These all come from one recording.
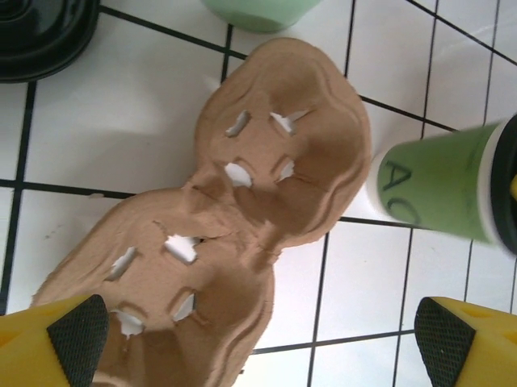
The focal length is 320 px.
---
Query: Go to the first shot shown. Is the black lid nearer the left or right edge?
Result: right
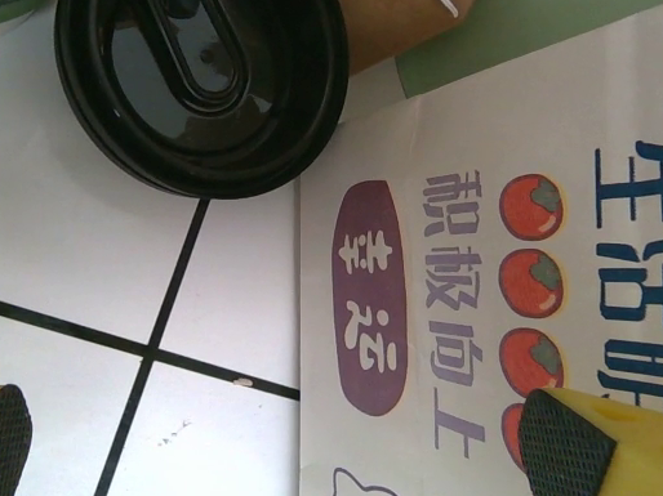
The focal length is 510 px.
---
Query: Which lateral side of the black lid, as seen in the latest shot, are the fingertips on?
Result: right
